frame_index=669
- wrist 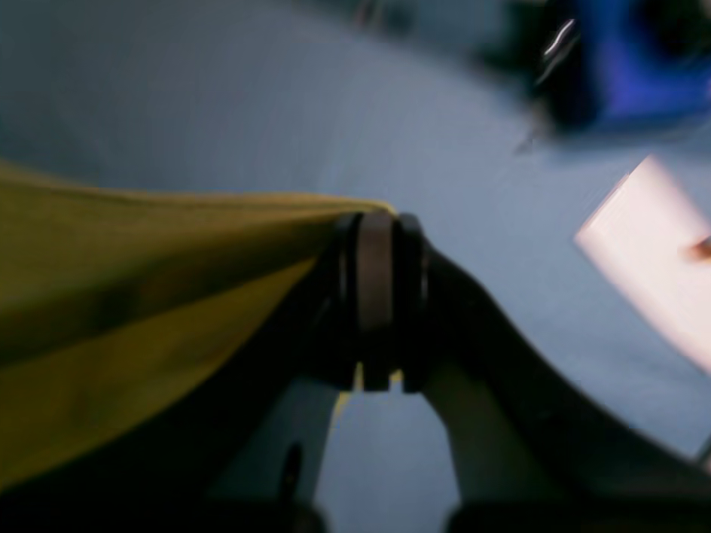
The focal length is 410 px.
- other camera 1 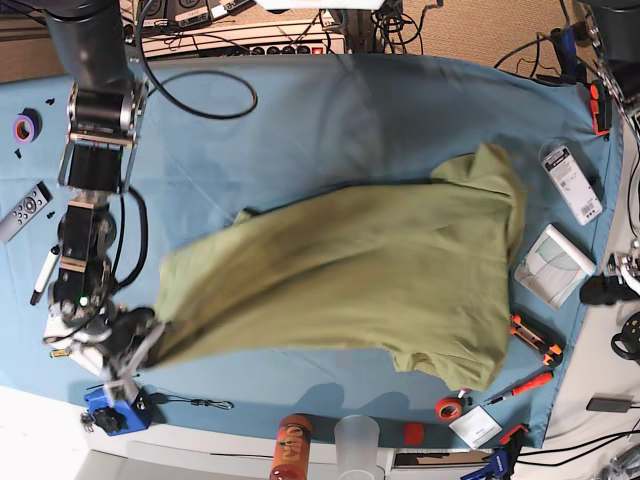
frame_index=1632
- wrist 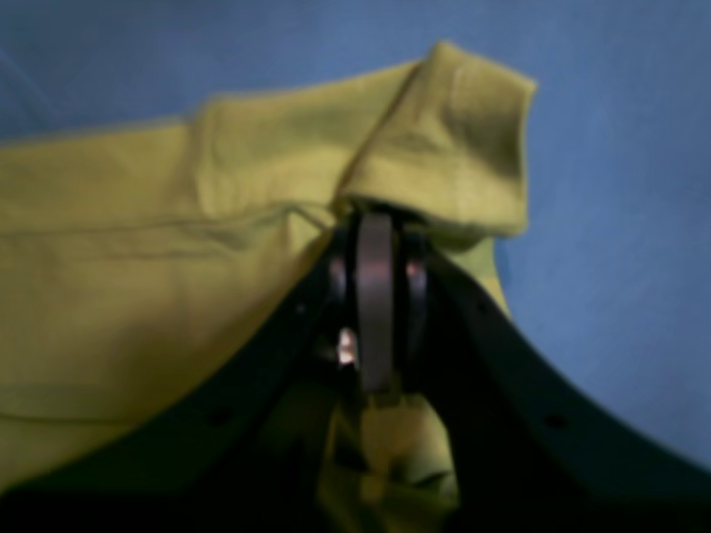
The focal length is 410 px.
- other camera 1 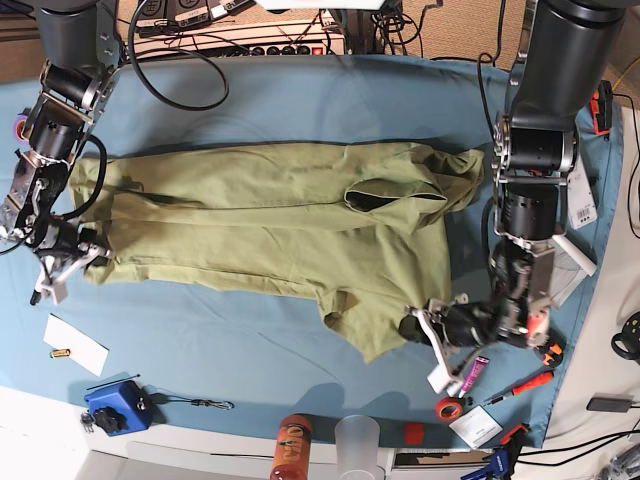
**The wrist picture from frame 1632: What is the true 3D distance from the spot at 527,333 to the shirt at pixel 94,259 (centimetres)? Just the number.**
15.0

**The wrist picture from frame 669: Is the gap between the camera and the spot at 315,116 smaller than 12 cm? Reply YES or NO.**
NO

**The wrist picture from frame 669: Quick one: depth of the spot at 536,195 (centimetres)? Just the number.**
28.1

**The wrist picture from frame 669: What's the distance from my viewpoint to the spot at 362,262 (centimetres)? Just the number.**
9.4

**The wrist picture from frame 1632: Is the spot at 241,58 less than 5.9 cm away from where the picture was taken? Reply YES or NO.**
NO

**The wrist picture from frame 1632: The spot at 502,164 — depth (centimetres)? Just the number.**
10.2

